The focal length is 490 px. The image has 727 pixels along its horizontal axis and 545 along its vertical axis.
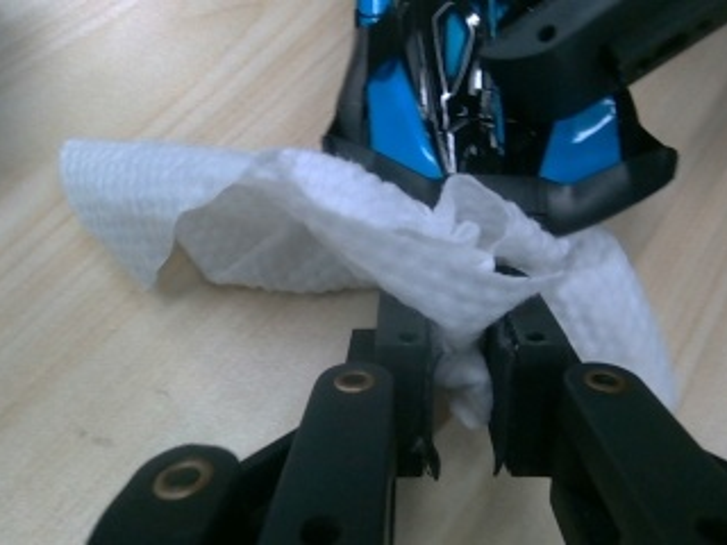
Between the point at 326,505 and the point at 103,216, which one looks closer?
the point at 326,505

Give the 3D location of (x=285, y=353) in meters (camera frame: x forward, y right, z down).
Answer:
(0.113, -0.017, 0.018)

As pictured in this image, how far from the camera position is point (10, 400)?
0.363ft

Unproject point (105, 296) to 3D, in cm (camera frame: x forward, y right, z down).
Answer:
(11.9, -5.9, 0.6)

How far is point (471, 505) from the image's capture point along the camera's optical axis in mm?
101

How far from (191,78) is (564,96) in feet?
0.339

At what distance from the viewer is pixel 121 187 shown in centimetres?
9.6

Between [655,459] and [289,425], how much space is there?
0.075 m

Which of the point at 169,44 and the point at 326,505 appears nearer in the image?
the point at 326,505

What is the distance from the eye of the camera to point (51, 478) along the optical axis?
0.105 m

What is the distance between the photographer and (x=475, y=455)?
0.104m

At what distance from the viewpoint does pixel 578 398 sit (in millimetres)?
61

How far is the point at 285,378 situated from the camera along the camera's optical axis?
0.365 feet

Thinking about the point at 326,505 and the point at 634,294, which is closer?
the point at 326,505

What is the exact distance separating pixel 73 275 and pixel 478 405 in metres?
0.097

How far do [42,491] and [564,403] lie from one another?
0.103 meters

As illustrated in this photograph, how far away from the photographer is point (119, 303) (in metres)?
0.118
